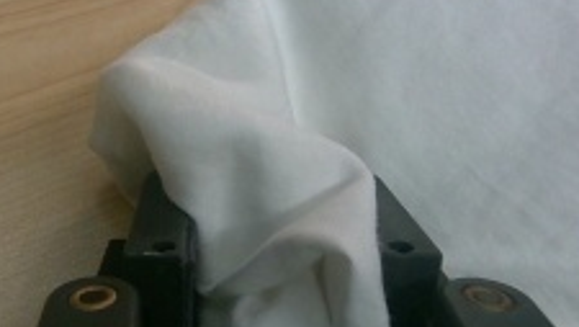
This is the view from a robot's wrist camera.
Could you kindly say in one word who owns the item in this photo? Unknown
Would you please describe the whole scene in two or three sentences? A white piece of fabric is bunched up between two dark gripper fingers at the bottom of the view. The rest of the fabric spreads out towards the right. A light brown surface with a wood-like grain is visible on the left.
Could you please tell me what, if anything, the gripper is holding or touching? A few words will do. A piece of white fabric.
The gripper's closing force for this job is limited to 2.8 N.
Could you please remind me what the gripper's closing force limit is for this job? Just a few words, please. 2.8 N
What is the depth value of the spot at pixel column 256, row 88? 0.12 m, roughly.
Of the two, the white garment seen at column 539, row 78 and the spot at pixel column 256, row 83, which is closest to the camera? The spot at pixel column 256, row 83 sits closer.
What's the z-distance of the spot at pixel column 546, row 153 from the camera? About 0.17 m from the camera.
